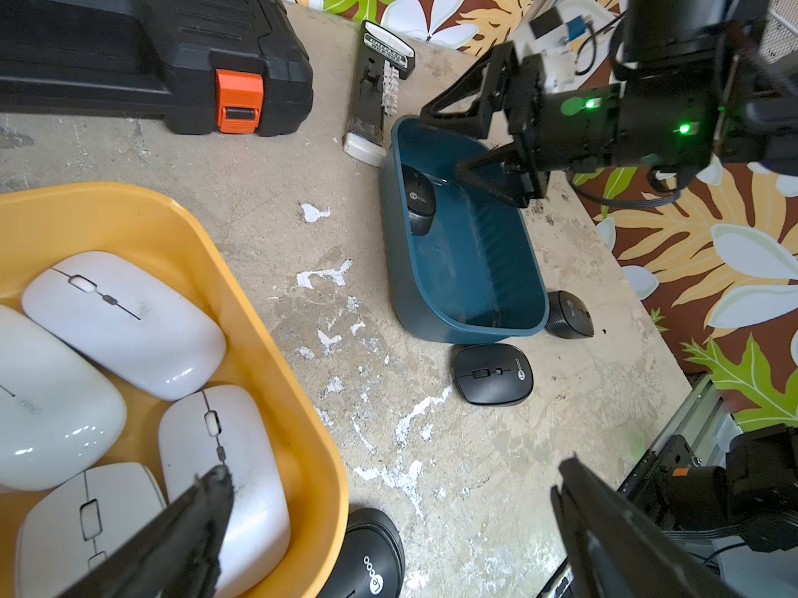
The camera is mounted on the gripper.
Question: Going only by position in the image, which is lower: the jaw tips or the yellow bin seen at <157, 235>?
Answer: the jaw tips

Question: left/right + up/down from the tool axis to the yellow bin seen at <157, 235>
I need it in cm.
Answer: left by 16.7; up by 1.8

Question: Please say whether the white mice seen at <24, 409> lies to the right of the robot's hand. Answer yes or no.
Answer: no

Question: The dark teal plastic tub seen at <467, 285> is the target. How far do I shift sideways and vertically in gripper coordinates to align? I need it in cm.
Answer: right by 7.7; down by 8.5

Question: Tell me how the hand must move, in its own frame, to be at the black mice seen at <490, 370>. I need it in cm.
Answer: right by 8.7; down by 12.6; forward by 20.1

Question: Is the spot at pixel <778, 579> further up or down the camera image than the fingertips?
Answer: down

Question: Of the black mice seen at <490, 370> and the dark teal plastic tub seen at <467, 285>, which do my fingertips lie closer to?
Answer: black mice

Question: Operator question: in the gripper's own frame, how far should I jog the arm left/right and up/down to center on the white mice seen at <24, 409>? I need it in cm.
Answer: left by 18.6; down by 3.4

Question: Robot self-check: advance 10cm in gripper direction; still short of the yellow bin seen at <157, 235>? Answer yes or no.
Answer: yes

